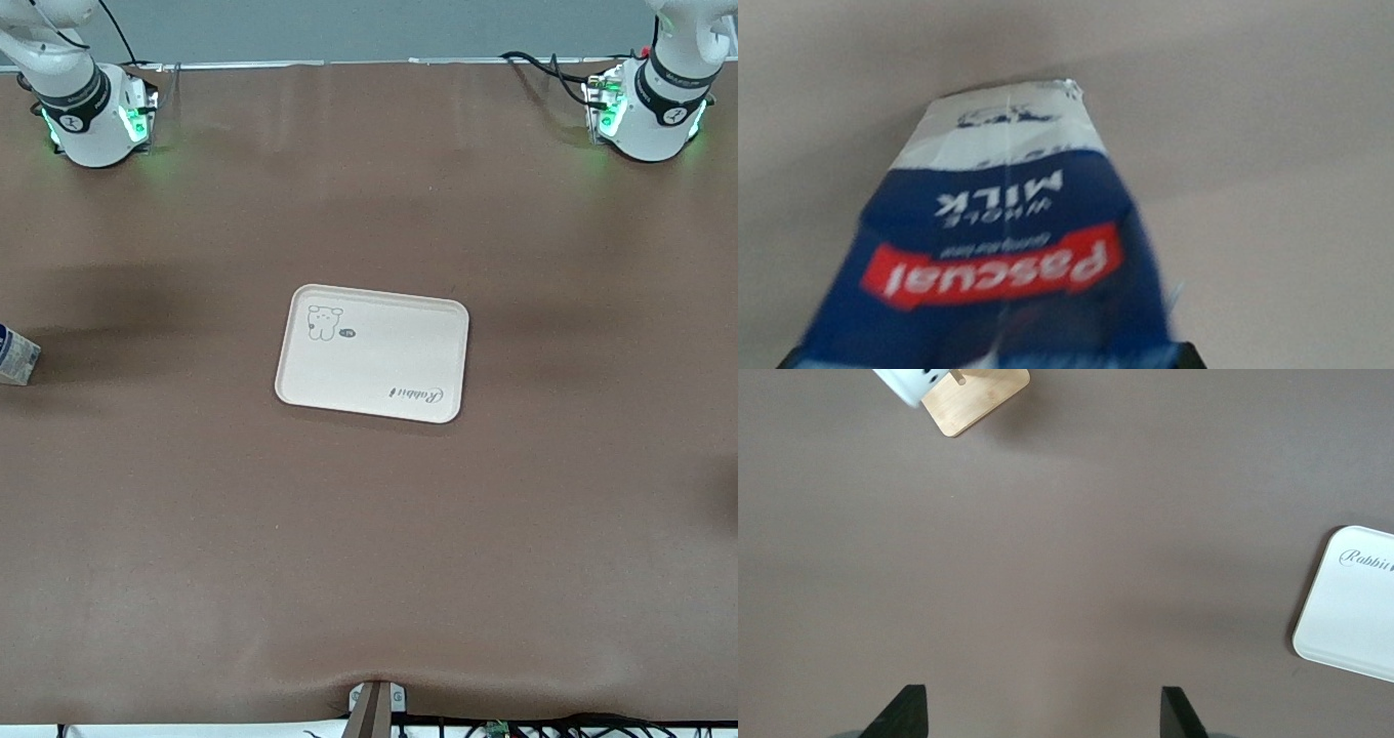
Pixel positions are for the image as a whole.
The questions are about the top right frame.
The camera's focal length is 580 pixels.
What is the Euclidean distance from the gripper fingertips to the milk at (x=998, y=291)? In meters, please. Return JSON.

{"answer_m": 0.061}

